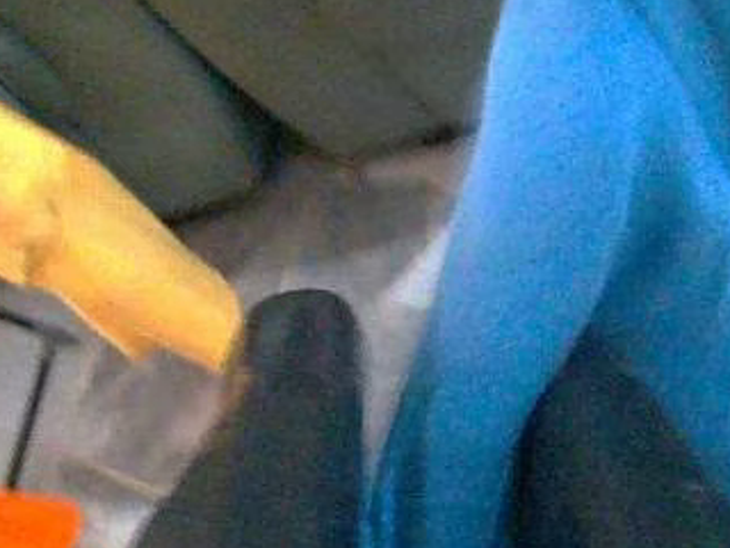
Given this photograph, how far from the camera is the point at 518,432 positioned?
0.07 meters

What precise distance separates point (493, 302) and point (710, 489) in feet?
0.07

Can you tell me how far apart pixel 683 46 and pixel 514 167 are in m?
0.02

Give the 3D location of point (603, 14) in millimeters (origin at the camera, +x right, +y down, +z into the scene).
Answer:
(20, -22, 79)

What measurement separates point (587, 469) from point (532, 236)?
0.02 metres

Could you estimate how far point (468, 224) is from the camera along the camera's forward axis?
7.9 centimetres

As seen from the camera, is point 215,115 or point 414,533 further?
point 215,115

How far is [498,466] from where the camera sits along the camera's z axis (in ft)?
0.25

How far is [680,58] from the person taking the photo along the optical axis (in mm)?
87

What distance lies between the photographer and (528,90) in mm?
78

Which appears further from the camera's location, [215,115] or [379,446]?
[215,115]

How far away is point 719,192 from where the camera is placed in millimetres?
91

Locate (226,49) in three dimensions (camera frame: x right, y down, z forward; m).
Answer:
(-0.144, -0.235, 0.964)

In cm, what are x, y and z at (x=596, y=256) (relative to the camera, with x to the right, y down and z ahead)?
(1.9, -0.1, 7.6)

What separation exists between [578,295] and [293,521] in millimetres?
30

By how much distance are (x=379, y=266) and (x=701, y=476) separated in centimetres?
99.0

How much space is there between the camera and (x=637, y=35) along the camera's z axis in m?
0.08

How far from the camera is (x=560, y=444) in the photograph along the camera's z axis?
7.0 centimetres

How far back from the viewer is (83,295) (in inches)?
31.29

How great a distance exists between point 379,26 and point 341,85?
4.13 inches
